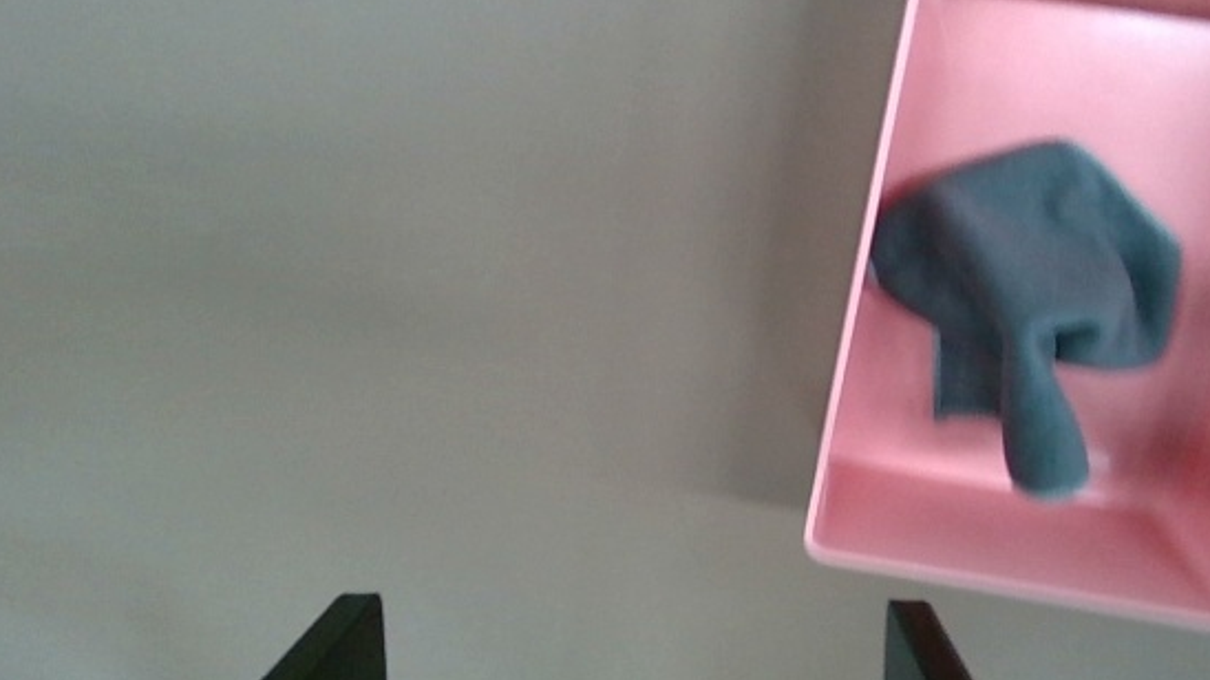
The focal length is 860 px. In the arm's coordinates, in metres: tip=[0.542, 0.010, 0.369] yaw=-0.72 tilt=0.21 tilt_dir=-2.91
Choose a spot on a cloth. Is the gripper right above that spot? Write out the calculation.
Cloth: at (1036, 283)
Where the gripper would land: (748, 235)
Gap right in the picture ≈ 0.152 m
Gap up in the picture ≈ -0.009 m
Picture right, in the arm's axes = (cos(yaw), sin(yaw)) = (cos(-0.72), sin(-0.72)) = (0.752, -0.659)
Picture up, in the arm's axes = (-sin(yaw), cos(yaw)) = (0.659, 0.752)
Move = gap right × picture right + gap up × picture up = 0.152 × (0.752, -0.659) + (-0.009) × (0.659, 0.752) = (0.108, -0.107) m
New position = tip + move = (0.542, 0.010) + (0.108, -0.107) = (0.650, -0.097) m
Length of the move = √(0.108² + (-0.107)²) = 0.152 m
Lined up (within 0.02 m)? 0.152 ≥ 0.02, so no
